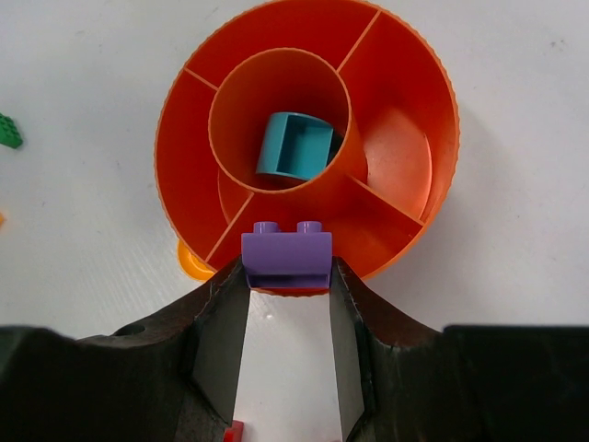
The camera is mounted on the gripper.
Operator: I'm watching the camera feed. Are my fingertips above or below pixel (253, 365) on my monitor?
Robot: above
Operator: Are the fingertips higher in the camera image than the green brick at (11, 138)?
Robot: nope
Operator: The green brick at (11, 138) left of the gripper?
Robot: yep
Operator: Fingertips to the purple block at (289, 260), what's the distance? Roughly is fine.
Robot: 2 centimeters
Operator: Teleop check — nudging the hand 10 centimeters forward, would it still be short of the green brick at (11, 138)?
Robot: yep
